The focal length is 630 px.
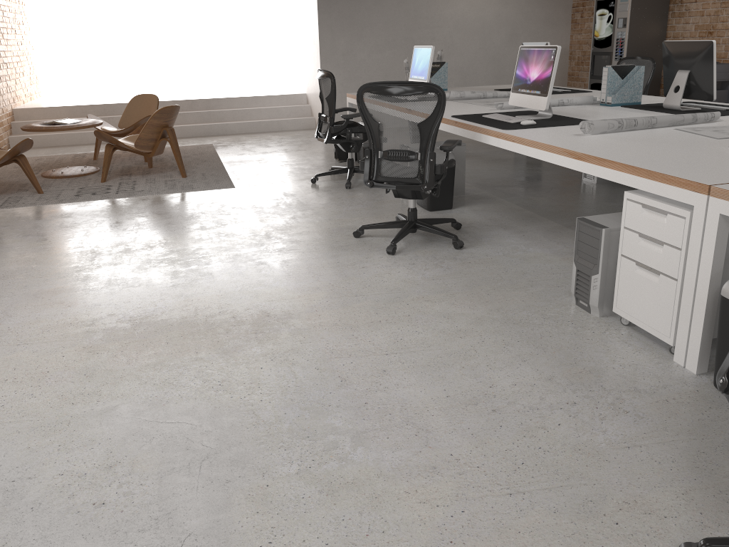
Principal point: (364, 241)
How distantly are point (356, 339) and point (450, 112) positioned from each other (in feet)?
8.52

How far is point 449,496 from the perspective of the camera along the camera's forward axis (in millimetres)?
1913

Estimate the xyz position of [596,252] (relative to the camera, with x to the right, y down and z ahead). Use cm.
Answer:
(111, 5, 303)

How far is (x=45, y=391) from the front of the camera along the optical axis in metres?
2.57

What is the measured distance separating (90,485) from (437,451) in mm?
1127

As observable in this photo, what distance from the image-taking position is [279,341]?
2.94 m

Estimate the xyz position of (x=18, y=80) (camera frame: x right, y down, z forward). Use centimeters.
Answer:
(-544, -253, 990)

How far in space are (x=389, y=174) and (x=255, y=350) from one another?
1746mm

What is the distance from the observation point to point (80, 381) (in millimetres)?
2641

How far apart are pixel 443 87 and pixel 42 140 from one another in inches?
232

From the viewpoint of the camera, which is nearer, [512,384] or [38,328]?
[512,384]

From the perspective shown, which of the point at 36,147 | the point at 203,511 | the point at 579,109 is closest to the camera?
the point at 203,511

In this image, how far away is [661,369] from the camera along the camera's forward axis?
2602mm

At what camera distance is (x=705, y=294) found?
2.45 meters

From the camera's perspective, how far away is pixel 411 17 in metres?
9.56

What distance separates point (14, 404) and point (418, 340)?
169cm

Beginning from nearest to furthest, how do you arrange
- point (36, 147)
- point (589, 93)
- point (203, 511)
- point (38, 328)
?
point (203, 511), point (38, 328), point (589, 93), point (36, 147)

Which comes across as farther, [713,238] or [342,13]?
[342,13]

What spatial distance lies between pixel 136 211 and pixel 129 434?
11.1 ft

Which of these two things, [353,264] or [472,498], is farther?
[353,264]

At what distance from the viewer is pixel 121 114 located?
9.79m

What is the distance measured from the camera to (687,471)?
1.99 m

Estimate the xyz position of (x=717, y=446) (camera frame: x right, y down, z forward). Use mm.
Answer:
(1183, 685, 2110)
